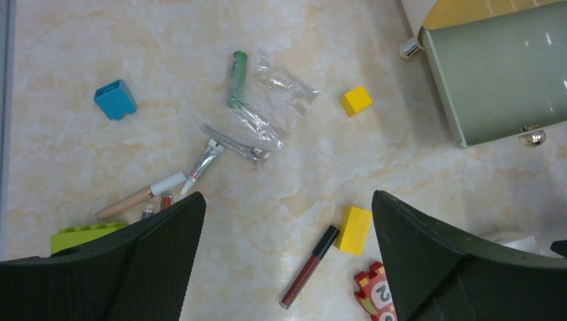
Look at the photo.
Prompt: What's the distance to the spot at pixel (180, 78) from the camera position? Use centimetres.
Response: Roughly 35.3 centimetres from the viewpoint.

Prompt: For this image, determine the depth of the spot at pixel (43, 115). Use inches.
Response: About 13.2 inches.

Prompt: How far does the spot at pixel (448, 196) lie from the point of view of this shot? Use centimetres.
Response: It's 35.3 centimetres away.

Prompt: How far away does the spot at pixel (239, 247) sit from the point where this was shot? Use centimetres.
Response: About 32.9 centimetres.

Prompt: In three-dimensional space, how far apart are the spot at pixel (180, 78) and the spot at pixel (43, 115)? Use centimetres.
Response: ~16.4 centimetres

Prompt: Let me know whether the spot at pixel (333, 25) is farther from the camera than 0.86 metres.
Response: no

